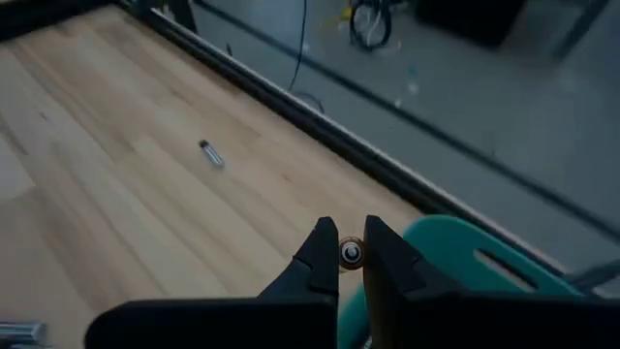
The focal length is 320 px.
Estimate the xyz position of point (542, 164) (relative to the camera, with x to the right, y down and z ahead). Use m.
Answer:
(1.080, -0.053, 1.466)

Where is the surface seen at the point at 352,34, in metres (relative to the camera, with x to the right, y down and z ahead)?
(0.248, -0.883, 1.968)

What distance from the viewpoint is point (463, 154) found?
148.2cm

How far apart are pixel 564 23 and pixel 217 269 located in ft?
9.69

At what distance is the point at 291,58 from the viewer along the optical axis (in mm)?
1909

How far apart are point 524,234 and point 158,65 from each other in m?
1.38

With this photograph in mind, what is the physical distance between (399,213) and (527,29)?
2.56 meters

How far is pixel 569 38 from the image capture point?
79.06 inches

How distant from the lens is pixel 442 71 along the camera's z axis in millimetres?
1871

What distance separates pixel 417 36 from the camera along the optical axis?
2.09 meters

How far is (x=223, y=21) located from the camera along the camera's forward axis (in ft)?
7.04

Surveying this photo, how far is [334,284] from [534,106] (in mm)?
2081

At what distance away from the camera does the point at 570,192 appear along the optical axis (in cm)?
137.1

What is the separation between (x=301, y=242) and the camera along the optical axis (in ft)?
1.00

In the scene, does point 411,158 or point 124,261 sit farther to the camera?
point 411,158

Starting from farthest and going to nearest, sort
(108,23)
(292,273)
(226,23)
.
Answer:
(226,23) > (108,23) > (292,273)

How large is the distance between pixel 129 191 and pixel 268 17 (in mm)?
2172

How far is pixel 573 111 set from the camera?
1695 millimetres

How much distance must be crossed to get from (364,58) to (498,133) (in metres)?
0.87

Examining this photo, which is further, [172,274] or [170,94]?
[170,94]

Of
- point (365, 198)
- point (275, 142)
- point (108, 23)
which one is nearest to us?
point (365, 198)

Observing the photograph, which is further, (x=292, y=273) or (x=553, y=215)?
(x=553, y=215)

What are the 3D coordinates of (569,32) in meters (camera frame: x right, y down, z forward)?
(1.699, -0.948, 2.070)
